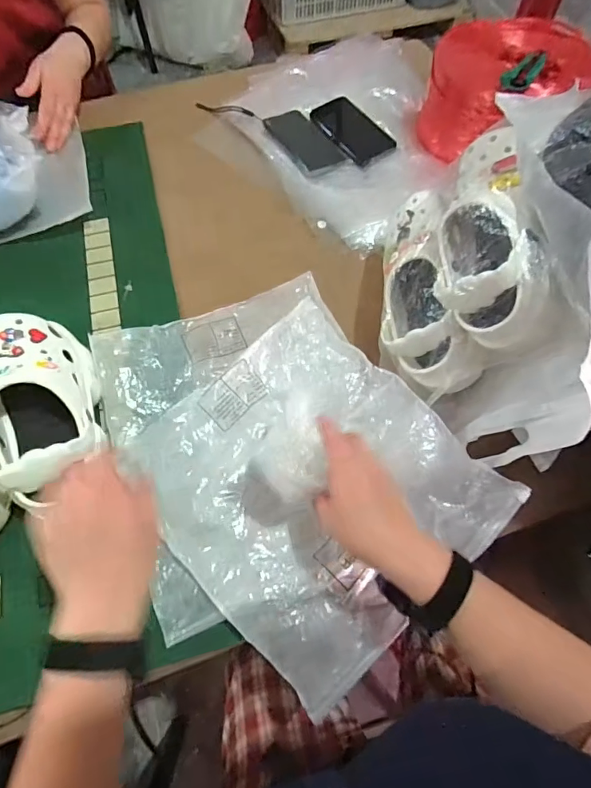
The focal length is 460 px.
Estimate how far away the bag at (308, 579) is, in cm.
51.2
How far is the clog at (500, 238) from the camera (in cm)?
48.7
